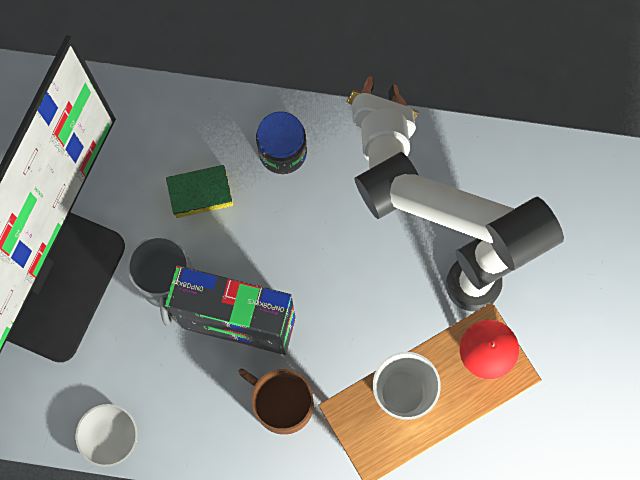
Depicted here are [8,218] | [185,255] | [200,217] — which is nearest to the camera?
[8,218]

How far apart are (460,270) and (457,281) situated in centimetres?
1.8

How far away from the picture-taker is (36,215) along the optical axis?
1659 millimetres

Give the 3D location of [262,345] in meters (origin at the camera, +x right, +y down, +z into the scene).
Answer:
(-0.085, 0.157, 1.783)

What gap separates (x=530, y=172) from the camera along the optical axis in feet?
6.20

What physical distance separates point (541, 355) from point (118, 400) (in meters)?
0.64

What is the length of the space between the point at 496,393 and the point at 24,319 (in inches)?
28.86

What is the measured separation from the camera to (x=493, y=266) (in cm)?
156.9

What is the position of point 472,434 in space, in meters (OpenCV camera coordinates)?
(0.228, 0.291, 1.796)

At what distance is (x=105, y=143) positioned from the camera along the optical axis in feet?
6.25

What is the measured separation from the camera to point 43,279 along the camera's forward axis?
183.7cm

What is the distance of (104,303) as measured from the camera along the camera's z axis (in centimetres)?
184.7

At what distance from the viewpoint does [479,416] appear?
1.57 m

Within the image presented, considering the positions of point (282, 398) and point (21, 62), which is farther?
point (21, 62)

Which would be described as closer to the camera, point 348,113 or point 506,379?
point 506,379

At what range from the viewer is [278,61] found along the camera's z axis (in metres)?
2.83

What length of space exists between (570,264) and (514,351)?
14.39 inches
